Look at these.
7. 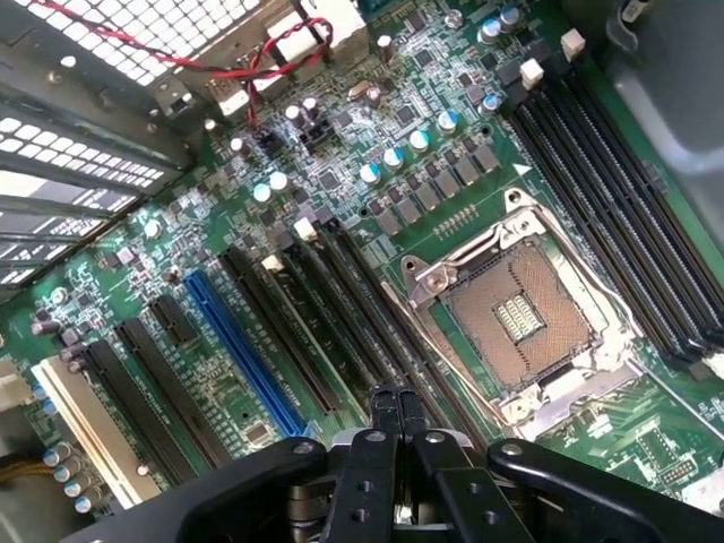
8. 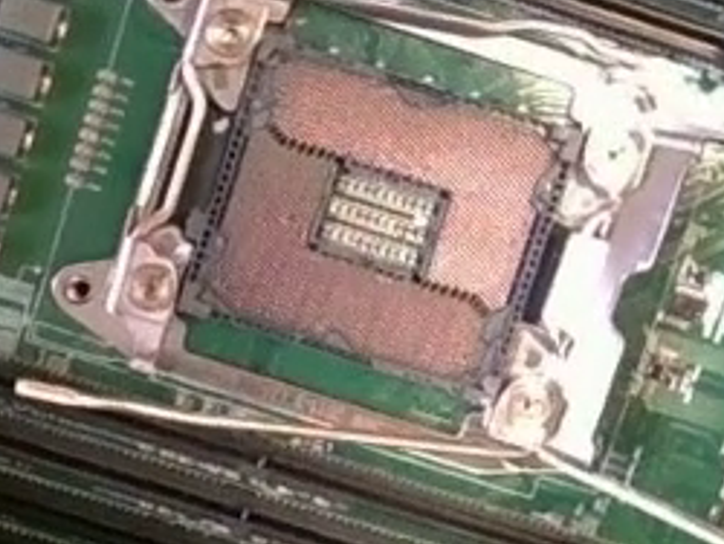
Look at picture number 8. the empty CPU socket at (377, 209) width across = 0.059 m
